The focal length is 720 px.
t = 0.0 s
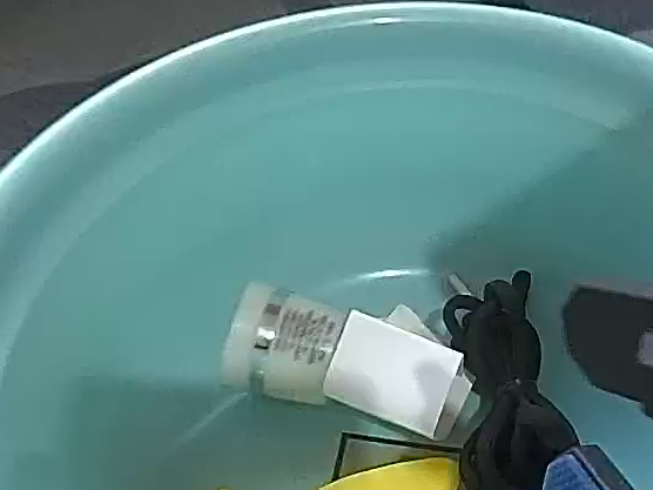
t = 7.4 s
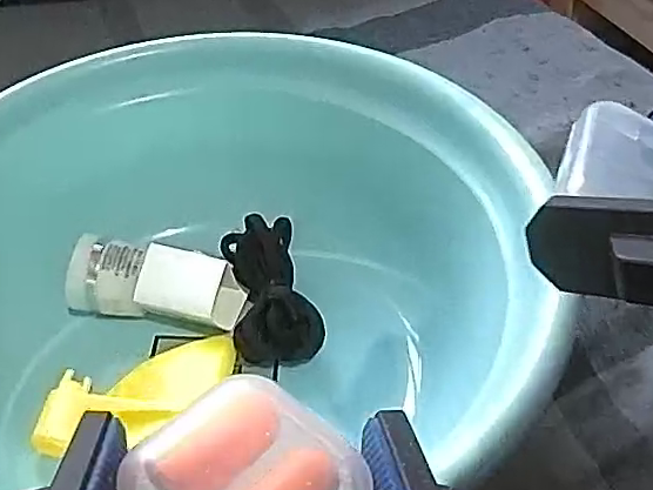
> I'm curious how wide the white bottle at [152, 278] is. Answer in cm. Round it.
4 cm.
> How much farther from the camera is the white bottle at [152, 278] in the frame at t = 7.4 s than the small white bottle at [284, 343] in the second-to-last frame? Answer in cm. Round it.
9 cm.
